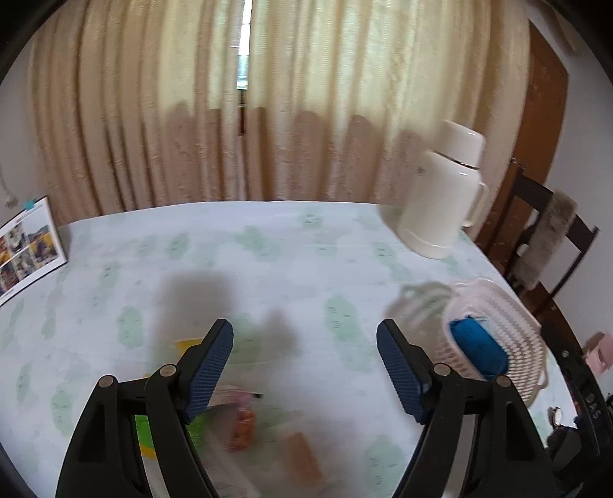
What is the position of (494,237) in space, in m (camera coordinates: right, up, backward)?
(0.740, 0.089, -0.702)

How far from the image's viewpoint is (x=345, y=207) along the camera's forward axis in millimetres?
458

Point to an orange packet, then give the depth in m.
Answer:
[243, 428], 0.163 m

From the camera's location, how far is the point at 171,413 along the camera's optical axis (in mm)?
49

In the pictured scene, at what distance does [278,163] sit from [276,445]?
762mm

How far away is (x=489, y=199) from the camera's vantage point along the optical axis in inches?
37.76

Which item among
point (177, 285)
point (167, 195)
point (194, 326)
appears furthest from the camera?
point (167, 195)

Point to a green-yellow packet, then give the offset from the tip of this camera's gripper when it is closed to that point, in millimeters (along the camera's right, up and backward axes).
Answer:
[195,428], offset (-95, -110, -18)

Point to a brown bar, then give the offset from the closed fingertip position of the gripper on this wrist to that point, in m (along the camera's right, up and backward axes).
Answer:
[306, 457], offset (0.001, -0.139, -0.023)

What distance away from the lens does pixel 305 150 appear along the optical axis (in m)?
0.835

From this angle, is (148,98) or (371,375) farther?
(148,98)

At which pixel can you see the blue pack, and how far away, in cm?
[478,349], 20.1 cm

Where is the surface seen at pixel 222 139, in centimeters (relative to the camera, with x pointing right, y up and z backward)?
(-28.0, 40.6, -68.1)

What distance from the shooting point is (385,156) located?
31.86 inches

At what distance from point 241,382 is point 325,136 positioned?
826 mm

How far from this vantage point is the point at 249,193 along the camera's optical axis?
3.009 ft

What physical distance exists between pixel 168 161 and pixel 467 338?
98.7 centimetres

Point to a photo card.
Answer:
[27,249]

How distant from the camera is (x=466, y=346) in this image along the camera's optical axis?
8.29 inches

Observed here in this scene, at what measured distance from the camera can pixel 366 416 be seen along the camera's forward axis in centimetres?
19.4

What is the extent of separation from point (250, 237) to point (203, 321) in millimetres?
173

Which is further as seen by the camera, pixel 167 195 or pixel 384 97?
pixel 167 195
